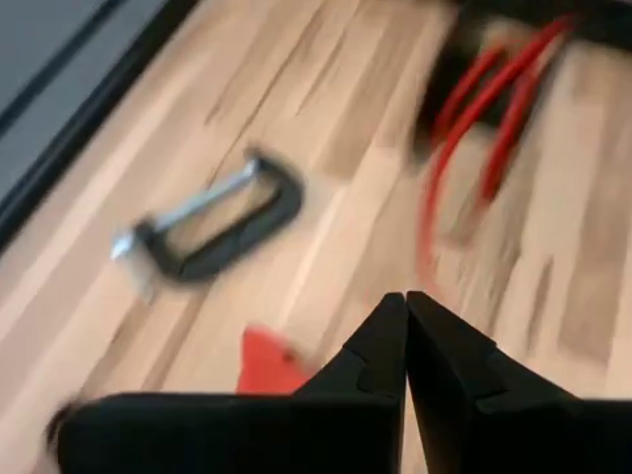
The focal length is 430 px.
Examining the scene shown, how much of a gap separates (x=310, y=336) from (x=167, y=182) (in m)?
0.21

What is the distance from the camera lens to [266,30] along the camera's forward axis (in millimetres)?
511

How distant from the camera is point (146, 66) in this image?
49.9cm

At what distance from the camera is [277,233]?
15.78 inches

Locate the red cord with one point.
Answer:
[469,111]

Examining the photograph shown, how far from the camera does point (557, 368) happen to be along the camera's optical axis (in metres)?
0.33

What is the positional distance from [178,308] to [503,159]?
0.34 metres

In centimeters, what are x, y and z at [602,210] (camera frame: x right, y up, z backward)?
(27.3, 2.6, -38.0)

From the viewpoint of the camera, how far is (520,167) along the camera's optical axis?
0.41 m

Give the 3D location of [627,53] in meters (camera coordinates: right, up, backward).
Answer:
(0.351, 0.207, -0.446)

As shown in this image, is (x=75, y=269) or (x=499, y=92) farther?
(x=499, y=92)

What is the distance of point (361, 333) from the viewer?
3.11 inches

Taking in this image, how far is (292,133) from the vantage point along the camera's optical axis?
0.45m

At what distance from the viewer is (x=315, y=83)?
1.547 ft

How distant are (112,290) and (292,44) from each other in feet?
1.08

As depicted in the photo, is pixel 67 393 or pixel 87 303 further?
pixel 87 303

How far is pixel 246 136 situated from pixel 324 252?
15.4 cm
